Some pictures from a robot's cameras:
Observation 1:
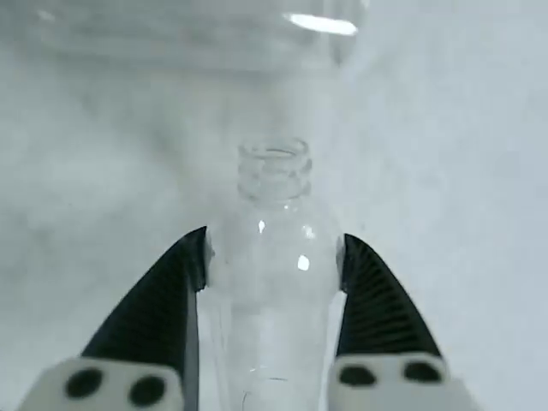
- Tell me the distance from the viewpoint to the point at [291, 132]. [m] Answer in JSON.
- {"result_m": 0.154}
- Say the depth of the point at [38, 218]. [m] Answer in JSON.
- {"result_m": 0.152}
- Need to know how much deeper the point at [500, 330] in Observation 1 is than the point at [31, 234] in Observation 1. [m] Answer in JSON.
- {"result_m": 0.046}
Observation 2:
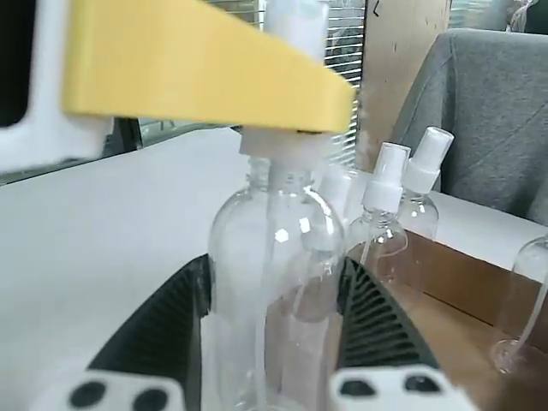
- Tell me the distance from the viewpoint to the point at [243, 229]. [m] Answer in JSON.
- {"result_m": 0.115}
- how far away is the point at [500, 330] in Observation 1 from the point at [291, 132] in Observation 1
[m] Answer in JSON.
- {"result_m": 0.152}
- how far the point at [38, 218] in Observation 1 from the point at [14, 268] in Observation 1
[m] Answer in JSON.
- {"result_m": 0.025}
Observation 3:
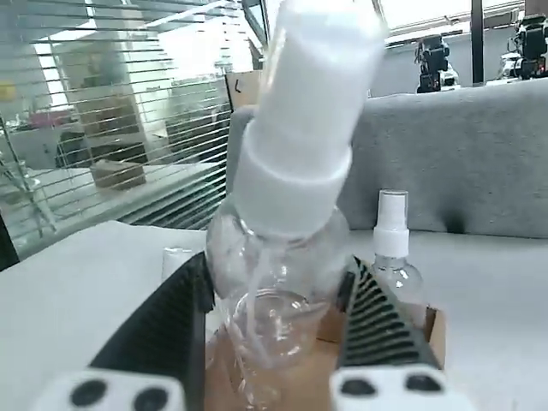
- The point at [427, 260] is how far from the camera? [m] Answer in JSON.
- {"result_m": 0.436}
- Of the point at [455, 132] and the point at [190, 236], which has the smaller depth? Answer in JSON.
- {"result": "point at [455, 132]"}
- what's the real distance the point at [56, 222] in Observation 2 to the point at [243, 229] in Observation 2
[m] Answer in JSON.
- {"result_m": 0.443}
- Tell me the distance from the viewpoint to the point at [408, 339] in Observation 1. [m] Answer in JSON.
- {"result_m": 0.087}
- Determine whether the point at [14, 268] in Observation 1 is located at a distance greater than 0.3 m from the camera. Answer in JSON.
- {"result": false}
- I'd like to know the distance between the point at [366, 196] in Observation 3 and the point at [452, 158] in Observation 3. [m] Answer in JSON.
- {"result_m": 0.107}
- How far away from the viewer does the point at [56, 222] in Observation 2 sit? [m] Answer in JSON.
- {"result_m": 0.478}
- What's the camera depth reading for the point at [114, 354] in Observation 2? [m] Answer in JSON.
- {"result_m": 0.080}
